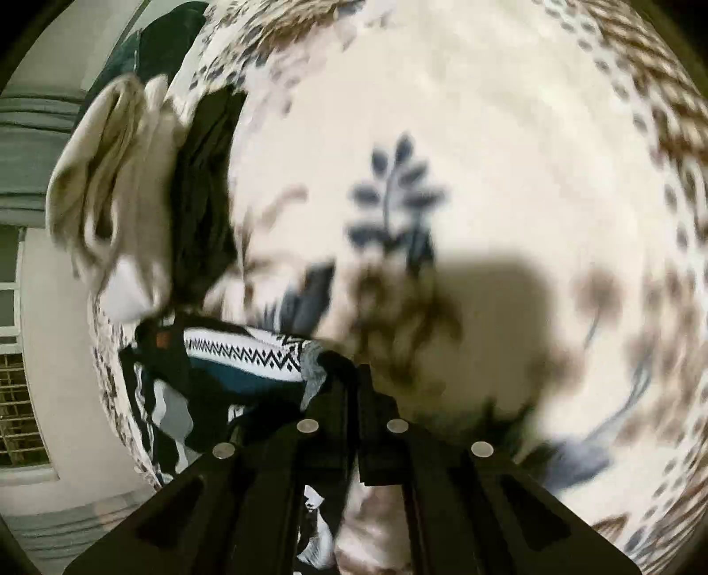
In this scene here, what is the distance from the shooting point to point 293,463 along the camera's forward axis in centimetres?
6.4

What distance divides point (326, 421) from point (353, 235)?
102mm

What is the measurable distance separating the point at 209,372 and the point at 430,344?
0.182m

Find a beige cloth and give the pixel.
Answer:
(110,176)

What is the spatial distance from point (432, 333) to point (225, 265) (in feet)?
0.544

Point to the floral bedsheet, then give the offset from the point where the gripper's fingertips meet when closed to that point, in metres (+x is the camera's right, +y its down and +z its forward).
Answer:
(486,155), offset (0.068, -0.110, -0.018)

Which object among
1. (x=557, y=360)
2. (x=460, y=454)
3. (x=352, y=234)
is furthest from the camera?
(x=352, y=234)

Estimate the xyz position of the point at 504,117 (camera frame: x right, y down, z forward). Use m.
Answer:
(0.081, -0.097, 0.103)

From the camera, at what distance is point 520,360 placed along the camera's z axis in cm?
10.7

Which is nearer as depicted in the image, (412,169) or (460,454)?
(460,454)

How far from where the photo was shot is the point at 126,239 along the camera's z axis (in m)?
0.160

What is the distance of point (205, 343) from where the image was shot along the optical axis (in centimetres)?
20.6

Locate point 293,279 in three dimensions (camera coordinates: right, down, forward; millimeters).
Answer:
(-37, -14, 172)

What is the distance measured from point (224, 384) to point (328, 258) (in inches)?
5.23

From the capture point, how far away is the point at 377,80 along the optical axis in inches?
5.36

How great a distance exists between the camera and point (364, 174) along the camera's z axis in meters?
0.147

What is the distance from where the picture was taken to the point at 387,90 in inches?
5.27

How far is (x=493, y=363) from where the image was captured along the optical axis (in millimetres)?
113

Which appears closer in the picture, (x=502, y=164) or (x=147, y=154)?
(x=502, y=164)
